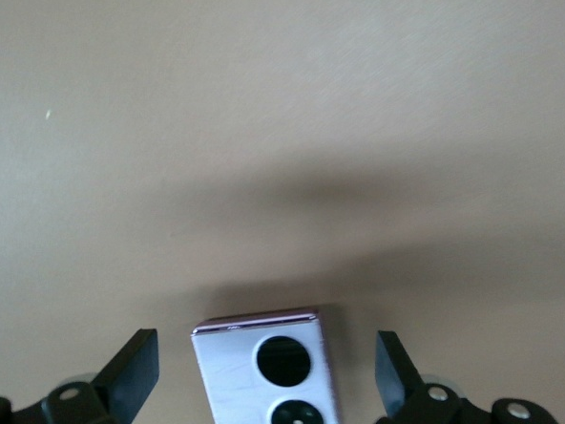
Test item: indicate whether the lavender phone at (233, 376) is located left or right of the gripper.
Easy: left.

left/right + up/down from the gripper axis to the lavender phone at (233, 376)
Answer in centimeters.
Move the gripper 2.3 centimeters left and 4.5 centimeters down.

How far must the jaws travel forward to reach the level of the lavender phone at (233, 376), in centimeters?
4.5 centimeters.

